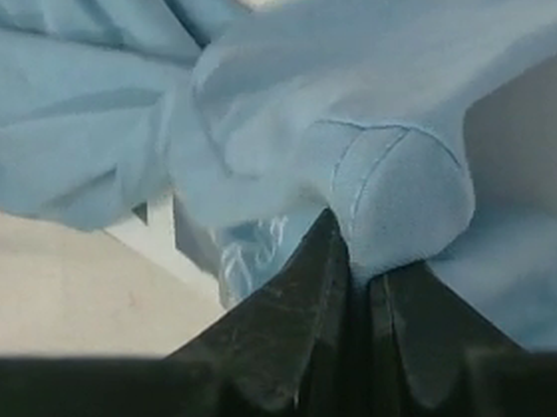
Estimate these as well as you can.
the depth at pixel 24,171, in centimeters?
39.9 cm
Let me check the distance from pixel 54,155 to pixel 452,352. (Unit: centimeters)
33.4 cm
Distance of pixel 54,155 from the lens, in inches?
15.3 in
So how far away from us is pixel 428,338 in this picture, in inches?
3.3 in
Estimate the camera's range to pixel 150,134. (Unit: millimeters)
366 mm
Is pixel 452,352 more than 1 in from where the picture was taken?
yes
